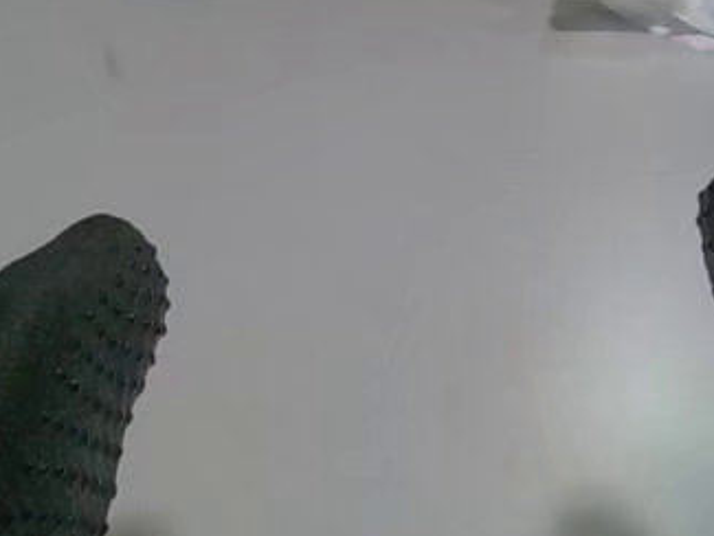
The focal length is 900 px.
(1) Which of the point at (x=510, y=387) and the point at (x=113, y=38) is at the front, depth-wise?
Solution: The point at (x=510, y=387)
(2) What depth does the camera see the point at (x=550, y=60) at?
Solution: Roughly 31.1 cm
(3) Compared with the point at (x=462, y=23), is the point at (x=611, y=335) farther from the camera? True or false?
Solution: False
